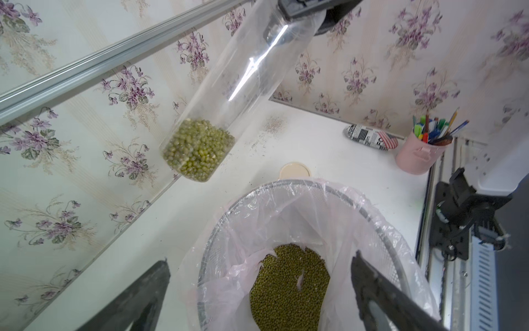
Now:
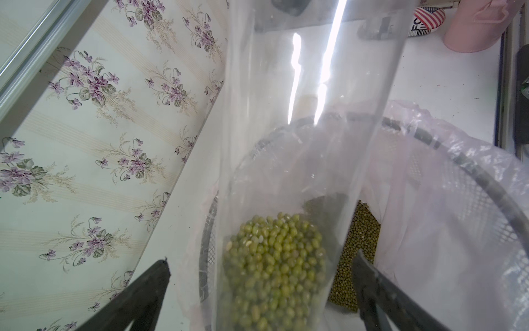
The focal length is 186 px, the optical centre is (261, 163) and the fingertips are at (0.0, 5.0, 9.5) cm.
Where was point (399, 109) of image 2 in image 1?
[354, 193]
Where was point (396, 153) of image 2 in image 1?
[348, 219]
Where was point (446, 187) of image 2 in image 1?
[370, 246]
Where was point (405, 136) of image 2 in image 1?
[355, 210]
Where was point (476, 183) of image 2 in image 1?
[385, 246]
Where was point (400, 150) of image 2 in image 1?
[351, 218]
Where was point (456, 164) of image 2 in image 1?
[377, 233]
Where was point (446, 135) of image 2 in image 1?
[374, 215]
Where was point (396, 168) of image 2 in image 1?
[347, 230]
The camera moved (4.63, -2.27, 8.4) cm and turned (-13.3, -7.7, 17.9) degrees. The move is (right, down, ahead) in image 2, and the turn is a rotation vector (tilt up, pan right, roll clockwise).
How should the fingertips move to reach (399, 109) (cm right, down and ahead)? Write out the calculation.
Same point in image 1: (354, 193)
Lens distortion: small, but non-square pixels can throw off triangulation
Depth: about 14.5 cm
Right of the camera: about 10.8 cm
Down from the camera: about -3.9 cm
From the fingertips = (right, down, depth) - fingertips = (10.8, -3.9, 14.5) - (0.0, 5.0, 9.5) = (10.8, -8.9, 5.0) cm
Between the fingers? no
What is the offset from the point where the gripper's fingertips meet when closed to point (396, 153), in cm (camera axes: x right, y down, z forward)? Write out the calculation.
Same point in image 1: (348, 219)
Lens distortion: small, but non-square pixels can throw off triangulation
Depth: about 16.3 cm
Right of the camera = (x - centre x) * depth / focal length = (396 - 261) * 16.3 / 186 = 11.8 cm
Down from the camera = (y - centre y) * depth / focal length = (153 - 163) * 16.3 / 186 = -0.9 cm
From the fingertips = (right, down, depth) - fingertips = (11.8, -0.9, 16.3) - (0.0, 5.0, 9.5) = (11.8, -5.9, 6.8) cm
Between the fingers? no
